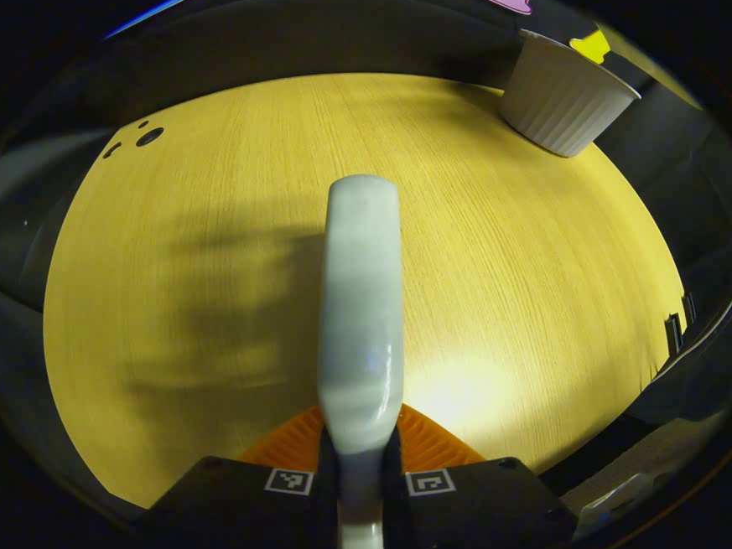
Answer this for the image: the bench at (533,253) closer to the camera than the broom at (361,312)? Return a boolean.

False

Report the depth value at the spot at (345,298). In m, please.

0.106 metres

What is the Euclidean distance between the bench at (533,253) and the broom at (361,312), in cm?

20.7 centimetres

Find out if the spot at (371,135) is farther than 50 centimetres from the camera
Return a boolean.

False

